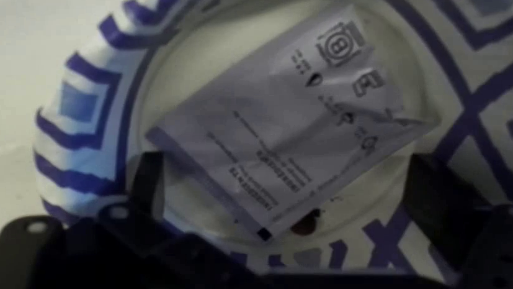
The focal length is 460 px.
Question: Edge to edge, how wide is the white sachet?
A: 43mm B: 26mm C: 70mm D: 16mm
Answer: C

Question: In this picture, how far from the camera is the white sachet?
A: 274mm B: 45mm C: 82mm D: 149mm
Answer: D

Question: What's the as-the-crow-flies distance from the blue-and-white patterned bowl at (499, 60) to the white sachet at (294, 114)?
A: 58mm B: 97mm
Answer: A

Question: How much distance separates the camera from the blue-and-white patterned bowl?
A: 31mm B: 225mm C: 60mm D: 116mm
Answer: D

